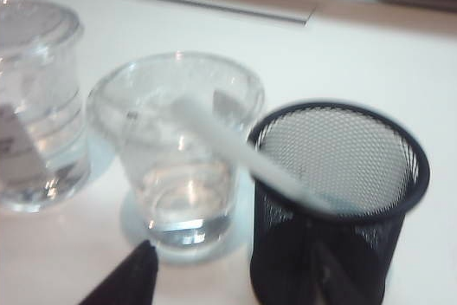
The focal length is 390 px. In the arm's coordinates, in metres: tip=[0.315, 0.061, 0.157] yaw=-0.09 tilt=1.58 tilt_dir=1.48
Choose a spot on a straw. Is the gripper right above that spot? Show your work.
Straw: pixel (251, 157)
Spot straight below the gripper: below the image
Gap right in the image ≈ -0.001 m
Gap up in the image ≈ 0.084 m
Image right, in the arm's axes = (cos(yaw), sin(yaw)) = (cos(-0.09), sin(-0.09)) = (0.996, -0.090)
Image up, in the arm's axes = (-sin(yaw), cos(yaw)) = (0.090, 0.996)
Move = gap right × image right + gap up × image up = -0.001 × (0.996, -0.090) + 0.084 × (0.090, 0.996) = (0.007, 0.084) m
New position = tip + move = (0.315, 0.061) + (0.007, 0.084) = (0.322, 0.145) m
Length of the move = √(0.007² + 0.084²) = 0.084 m
Lined up (within 0.02 m)? 0.084 ≥ 0.02, so no
